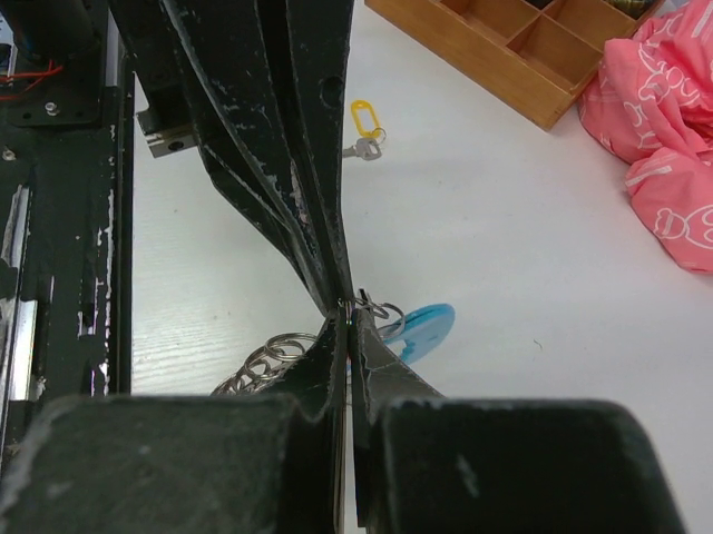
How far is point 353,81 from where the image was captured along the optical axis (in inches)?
17.46

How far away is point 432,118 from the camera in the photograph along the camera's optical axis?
0.438 m

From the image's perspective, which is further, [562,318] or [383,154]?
[383,154]

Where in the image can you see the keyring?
(417,323)

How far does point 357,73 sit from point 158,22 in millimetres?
365

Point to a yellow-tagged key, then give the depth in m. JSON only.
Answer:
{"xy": [362, 117], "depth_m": 0.424}

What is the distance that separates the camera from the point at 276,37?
4.54 inches

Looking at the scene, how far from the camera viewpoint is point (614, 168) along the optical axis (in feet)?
1.462

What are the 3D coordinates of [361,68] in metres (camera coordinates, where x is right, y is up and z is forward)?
(0.006, 0.210, 0.454)

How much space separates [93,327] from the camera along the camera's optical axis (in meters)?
0.304

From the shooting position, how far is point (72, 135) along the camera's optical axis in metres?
0.366

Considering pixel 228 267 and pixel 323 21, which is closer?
pixel 323 21

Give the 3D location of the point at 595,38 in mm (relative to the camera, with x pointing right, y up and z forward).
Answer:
(283, 272, 509)

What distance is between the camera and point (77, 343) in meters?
0.298

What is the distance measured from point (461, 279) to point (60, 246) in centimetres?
31.4

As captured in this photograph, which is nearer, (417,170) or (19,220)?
(19,220)

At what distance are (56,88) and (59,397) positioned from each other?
0.877 ft

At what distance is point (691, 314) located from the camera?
382mm

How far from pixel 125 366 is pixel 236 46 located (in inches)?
10.21
